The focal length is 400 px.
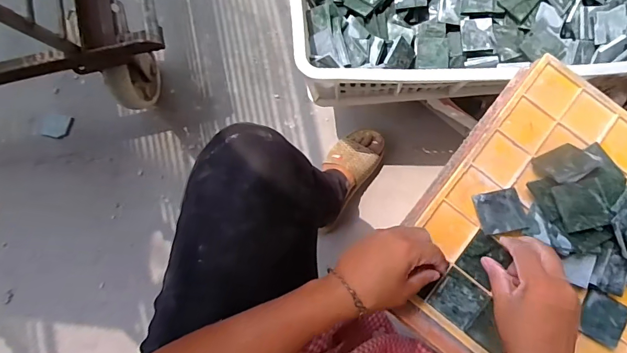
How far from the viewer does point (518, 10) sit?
1.793ft

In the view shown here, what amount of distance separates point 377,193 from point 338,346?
15.90 inches

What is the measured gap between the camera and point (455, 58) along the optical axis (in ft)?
1.941

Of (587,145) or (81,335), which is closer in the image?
(587,145)

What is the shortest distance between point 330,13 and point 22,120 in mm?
532

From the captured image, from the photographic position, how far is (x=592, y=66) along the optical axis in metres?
0.543

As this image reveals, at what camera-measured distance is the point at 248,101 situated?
0.804 metres

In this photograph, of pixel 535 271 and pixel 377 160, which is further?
pixel 377 160

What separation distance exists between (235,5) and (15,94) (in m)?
0.397

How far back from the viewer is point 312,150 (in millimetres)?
819

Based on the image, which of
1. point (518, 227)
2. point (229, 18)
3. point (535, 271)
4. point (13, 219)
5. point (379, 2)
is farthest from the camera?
point (229, 18)

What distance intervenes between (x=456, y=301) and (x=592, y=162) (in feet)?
0.665

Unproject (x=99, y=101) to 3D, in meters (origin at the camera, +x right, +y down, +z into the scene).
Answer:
(-0.376, -0.136, 0.752)

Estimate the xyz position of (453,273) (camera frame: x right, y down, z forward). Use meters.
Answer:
(0.153, 0.105, 0.434)

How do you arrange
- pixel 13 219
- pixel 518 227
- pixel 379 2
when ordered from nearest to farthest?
pixel 518 227 → pixel 379 2 → pixel 13 219

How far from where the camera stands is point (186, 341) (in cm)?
35.7

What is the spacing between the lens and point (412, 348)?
1.901 ft

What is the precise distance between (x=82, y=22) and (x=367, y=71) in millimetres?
409

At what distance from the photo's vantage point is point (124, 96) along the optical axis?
685 millimetres

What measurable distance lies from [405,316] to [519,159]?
0.217 meters

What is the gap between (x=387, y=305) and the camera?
1.202 feet

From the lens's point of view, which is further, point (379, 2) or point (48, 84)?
point (48, 84)

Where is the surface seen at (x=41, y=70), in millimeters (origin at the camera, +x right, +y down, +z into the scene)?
(-373, -149, 590)
